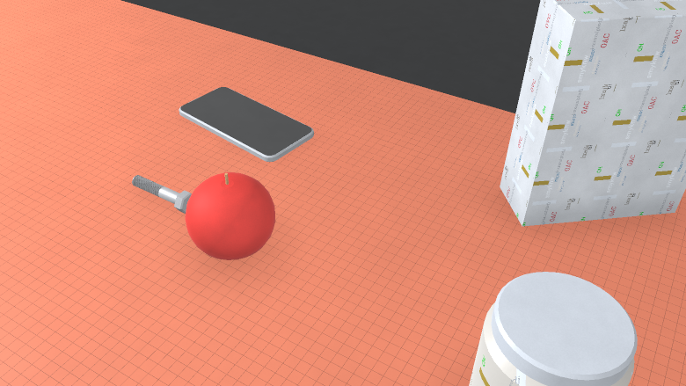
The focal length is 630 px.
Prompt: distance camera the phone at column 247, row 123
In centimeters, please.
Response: 72.5 centimetres

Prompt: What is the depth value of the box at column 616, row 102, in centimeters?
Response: 53.2 centimetres

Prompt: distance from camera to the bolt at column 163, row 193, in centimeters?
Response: 61.5 centimetres

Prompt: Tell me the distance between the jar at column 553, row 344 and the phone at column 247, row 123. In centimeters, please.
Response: 46.1 centimetres

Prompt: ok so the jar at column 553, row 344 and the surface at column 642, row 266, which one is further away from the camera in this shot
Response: the surface at column 642, row 266

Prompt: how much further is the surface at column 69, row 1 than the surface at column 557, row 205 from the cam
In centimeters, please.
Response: 42.1 centimetres

